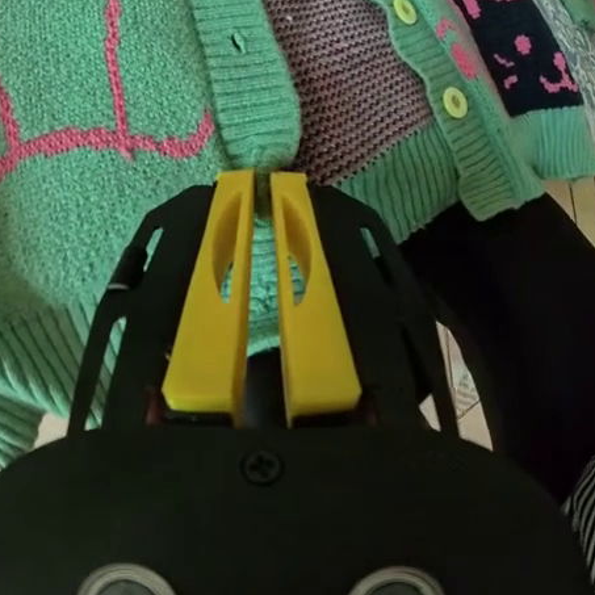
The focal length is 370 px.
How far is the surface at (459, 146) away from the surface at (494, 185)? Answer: ~4.4 centimeters
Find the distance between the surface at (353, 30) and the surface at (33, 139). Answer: I'd say 21.2 centimeters.
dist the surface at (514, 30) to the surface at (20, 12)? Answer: Around 39.7 centimeters.
